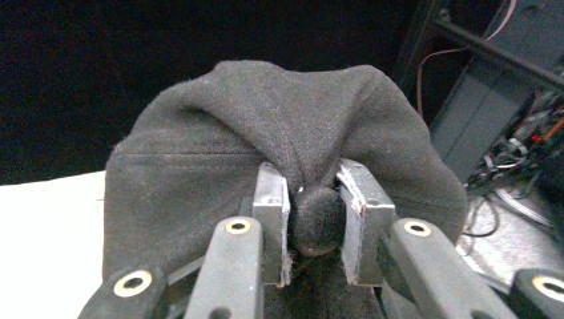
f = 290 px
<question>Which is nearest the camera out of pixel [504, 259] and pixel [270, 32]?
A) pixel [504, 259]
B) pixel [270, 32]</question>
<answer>B)</answer>
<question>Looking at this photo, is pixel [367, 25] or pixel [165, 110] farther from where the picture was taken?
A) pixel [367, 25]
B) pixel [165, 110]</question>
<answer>A)</answer>
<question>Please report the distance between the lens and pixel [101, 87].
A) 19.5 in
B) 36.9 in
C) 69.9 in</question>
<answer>B)</answer>
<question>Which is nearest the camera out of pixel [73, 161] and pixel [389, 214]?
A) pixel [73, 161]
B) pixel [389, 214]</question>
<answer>B)</answer>
